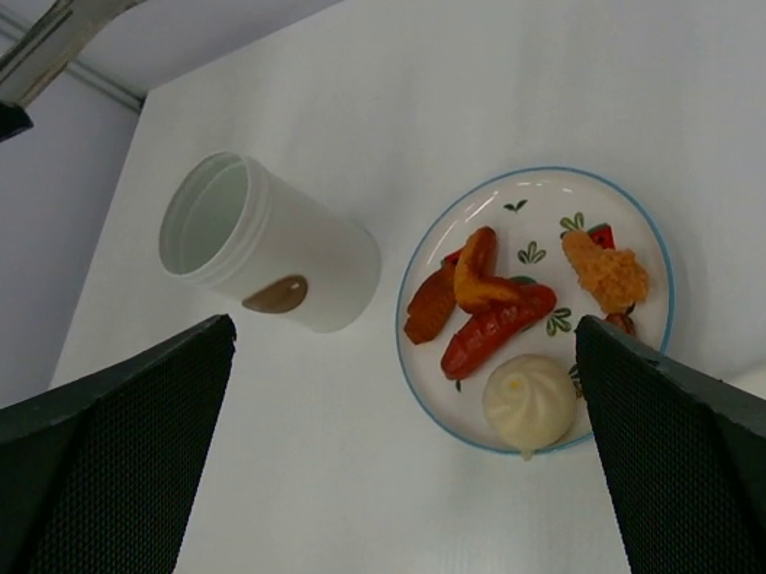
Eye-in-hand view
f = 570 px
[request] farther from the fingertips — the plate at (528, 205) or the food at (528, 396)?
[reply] plate
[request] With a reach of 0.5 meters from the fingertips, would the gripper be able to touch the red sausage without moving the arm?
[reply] Yep
